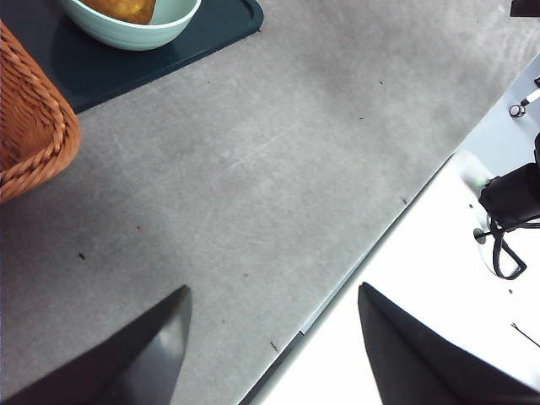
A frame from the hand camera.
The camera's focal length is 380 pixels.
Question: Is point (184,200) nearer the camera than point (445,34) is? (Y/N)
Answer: Y

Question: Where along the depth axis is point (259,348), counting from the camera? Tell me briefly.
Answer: Roughly 29.9 cm.

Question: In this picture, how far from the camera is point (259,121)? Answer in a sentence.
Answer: I'd say 37.9 cm.

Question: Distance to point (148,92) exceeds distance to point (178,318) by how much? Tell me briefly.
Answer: Close to 23.4 cm.

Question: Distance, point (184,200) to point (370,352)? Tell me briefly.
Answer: Somewhere around 23.7 cm.

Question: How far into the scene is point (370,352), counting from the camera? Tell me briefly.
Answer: Estimated at 10.8 cm.

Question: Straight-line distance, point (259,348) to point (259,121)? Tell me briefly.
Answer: Straight line: 21.1 cm.

